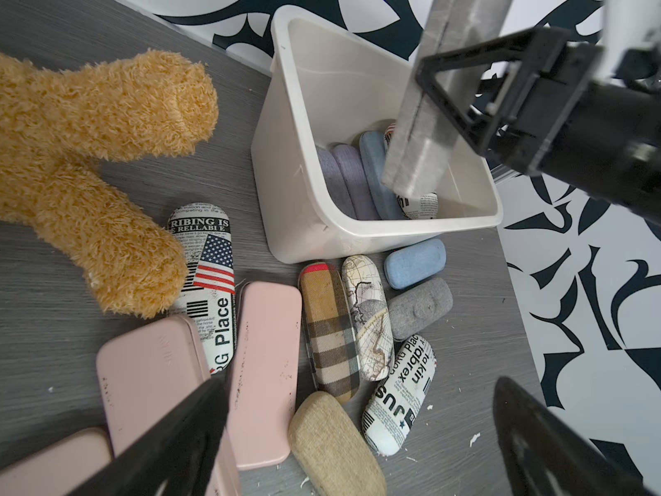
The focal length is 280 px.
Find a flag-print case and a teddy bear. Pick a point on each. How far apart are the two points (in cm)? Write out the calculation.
Flag-print case: pixel (198, 224), depth ≈ 28.8 cm
Teddy bear: pixel (35, 122), depth ≈ 20.0 cm
Offset across the image ≈ 9.4 cm
Depth offset = 28.8 - 20.0 = 8.8 cm
Straight-line distance = √(offset across the image² + depth offset²) = √(9.4² + 8.8²) = 12.9 cm
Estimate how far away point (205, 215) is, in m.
0.295
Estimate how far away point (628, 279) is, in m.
0.609
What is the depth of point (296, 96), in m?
0.237
